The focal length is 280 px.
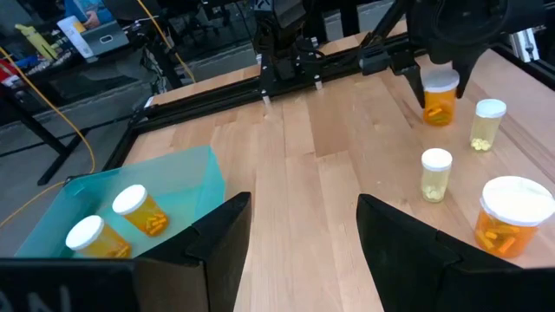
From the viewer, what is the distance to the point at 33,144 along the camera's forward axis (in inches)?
121.62

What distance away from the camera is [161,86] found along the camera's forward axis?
8.900 feet

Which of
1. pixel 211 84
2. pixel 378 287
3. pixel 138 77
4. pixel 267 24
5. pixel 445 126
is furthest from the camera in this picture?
pixel 138 77

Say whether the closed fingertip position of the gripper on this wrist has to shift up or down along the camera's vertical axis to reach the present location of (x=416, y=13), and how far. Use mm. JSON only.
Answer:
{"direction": "up", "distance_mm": 175}

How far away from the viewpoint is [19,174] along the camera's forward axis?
2.680m

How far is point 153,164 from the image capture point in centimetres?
41.8

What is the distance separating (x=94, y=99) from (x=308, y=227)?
412.0 cm

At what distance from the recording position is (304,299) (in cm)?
27.9

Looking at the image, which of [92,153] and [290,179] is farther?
[92,153]

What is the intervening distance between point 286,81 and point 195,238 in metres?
0.518

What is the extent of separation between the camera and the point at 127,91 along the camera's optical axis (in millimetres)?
3425

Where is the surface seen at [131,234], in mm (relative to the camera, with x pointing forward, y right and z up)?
(413, -221, -112)

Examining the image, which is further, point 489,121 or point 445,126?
point 445,126

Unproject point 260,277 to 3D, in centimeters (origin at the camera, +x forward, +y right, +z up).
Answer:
(30.9, -2.2, -13.1)

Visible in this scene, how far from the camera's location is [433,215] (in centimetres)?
30.2

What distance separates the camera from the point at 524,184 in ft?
0.747

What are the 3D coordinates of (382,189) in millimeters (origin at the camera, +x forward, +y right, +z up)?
(344, 126, -37)

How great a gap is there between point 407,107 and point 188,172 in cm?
35.3

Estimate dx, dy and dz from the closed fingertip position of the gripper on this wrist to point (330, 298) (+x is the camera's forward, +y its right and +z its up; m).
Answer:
(0.163, 0.039, -0.117)

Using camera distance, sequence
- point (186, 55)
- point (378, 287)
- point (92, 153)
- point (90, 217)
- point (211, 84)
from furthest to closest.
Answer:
point (186, 55) → point (92, 153) → point (211, 84) → point (90, 217) → point (378, 287)

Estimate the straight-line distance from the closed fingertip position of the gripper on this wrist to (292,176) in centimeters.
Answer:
29.4

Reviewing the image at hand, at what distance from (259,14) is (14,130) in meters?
4.683

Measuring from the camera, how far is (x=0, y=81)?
6.006 feet

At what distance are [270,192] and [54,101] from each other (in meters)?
4.248

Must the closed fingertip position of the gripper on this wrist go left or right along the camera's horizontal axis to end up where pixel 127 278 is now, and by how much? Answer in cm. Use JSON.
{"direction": "left", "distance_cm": 2.9}

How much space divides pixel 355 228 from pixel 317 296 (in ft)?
0.280

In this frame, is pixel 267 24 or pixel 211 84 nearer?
pixel 267 24
